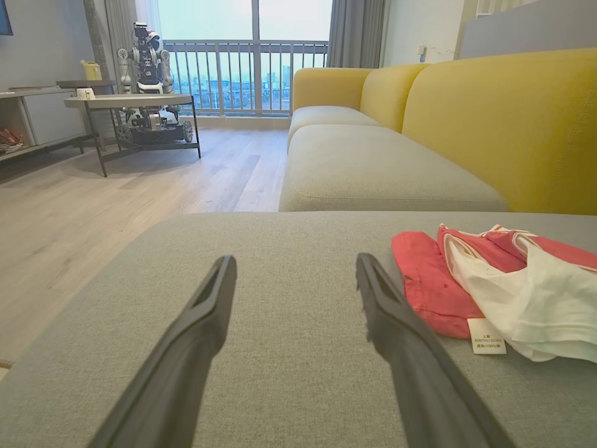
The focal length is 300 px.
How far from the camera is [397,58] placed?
280.0 centimetres

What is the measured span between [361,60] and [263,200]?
2729 mm

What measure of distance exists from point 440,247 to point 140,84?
3.02m

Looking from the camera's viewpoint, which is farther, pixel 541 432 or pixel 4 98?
pixel 4 98

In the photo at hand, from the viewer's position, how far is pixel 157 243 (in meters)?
0.43

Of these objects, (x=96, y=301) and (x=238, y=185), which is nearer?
(x=96, y=301)

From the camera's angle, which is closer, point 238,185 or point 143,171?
point 238,185

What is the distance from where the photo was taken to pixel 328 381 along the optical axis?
237mm

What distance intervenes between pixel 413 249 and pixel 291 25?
13.391 ft

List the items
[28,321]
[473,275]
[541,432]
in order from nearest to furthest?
[541,432]
[473,275]
[28,321]

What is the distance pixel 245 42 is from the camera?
146.18 inches

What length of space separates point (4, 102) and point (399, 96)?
251.6 cm

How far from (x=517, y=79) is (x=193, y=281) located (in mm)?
966

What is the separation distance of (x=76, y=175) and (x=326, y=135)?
1754 mm

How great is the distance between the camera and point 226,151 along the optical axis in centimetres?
268.7

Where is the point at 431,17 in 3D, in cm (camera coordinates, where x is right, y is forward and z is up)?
(91.1, 209.9, 141.5)

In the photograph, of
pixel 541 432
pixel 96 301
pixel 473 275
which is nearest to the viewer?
pixel 541 432

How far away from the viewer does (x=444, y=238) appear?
326 mm

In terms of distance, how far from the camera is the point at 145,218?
1.42 m

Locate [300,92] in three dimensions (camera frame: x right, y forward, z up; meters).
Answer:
(0.015, 2.897, 1.233)

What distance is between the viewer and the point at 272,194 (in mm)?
1738

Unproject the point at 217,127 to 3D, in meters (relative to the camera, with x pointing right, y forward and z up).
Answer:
(-1.006, 3.809, 1.193)

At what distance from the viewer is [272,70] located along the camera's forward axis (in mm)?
3832
